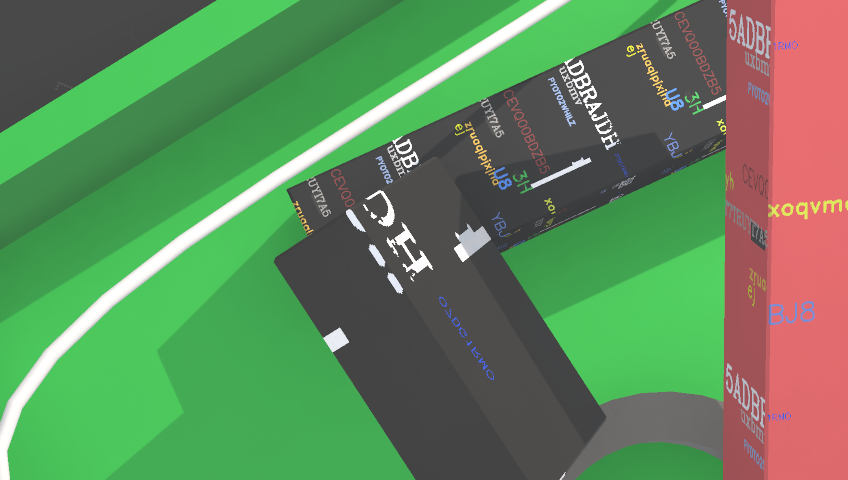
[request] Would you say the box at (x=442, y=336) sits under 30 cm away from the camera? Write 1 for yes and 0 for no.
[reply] 0
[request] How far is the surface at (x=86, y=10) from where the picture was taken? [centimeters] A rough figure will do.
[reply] 64 cm.
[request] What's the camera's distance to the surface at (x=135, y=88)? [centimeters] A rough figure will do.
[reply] 56 cm.
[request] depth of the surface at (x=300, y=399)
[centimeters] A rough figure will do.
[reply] 62 cm.
